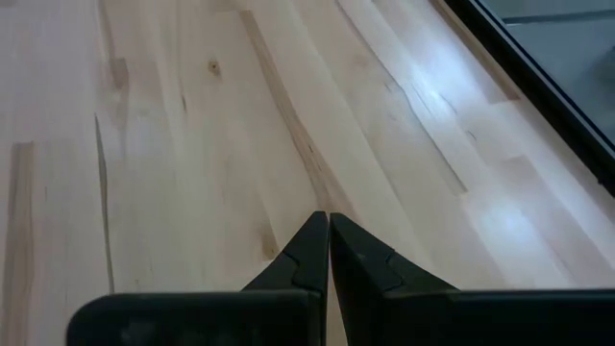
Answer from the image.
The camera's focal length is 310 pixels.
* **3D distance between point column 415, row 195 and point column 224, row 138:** 5.4 inches
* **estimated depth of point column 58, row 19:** 9.4 inches
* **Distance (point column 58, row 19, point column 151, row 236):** 7.8 inches
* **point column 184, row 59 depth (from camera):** 9.5 inches
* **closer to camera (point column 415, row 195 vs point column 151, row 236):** point column 151, row 236
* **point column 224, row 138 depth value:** 8.4 inches
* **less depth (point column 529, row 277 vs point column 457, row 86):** point column 529, row 277
